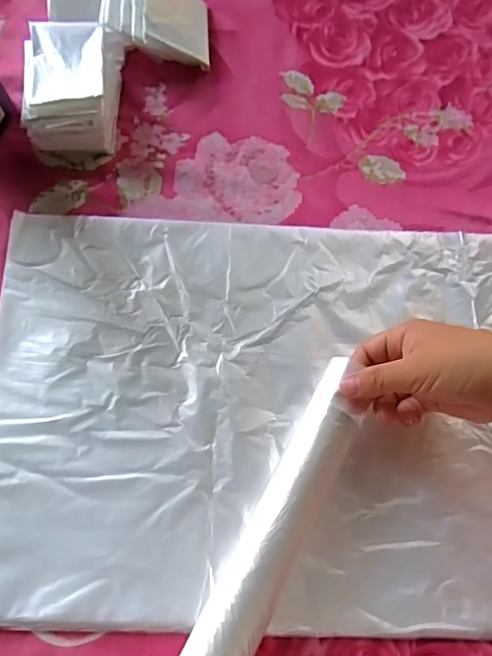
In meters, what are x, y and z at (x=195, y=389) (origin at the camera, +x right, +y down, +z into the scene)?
(-0.038, 0.047, 0.361)

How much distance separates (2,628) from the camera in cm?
30.6

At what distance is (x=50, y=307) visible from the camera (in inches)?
15.25

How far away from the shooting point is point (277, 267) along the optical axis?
39.7 cm

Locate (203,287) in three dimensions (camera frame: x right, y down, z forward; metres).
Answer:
(-0.034, -0.031, 0.392)

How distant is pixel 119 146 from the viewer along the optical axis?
450 mm

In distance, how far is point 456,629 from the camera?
29.9cm

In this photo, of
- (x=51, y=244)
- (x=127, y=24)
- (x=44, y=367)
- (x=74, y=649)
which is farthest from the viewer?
(x=127, y=24)

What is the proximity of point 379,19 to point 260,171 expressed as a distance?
212 millimetres

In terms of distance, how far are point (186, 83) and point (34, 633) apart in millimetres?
468

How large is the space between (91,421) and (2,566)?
11.2 cm

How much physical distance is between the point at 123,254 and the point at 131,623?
0.900ft

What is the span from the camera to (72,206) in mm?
428

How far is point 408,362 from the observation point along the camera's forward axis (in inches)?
11.59

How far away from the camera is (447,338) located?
0.295m

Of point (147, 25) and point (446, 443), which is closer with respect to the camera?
point (446, 443)

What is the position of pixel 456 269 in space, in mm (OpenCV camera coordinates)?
(172, -47, 399)

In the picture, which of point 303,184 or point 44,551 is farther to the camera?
point 303,184

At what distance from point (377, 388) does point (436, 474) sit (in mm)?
92

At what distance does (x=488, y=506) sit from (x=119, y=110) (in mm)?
452

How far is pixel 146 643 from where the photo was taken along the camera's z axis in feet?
0.994

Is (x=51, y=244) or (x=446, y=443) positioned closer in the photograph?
(x=446, y=443)

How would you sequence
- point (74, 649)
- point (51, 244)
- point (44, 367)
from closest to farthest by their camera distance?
point (74, 649)
point (44, 367)
point (51, 244)
